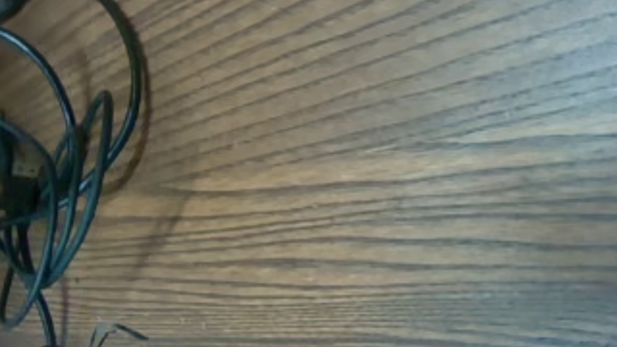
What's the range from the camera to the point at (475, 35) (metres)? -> 0.215
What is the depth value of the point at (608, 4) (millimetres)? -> 192
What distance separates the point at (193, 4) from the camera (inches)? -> 11.0
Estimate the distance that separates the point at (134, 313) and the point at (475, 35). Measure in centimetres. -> 21.4
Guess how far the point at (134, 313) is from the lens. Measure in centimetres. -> 31.9
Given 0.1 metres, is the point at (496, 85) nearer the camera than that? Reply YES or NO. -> NO
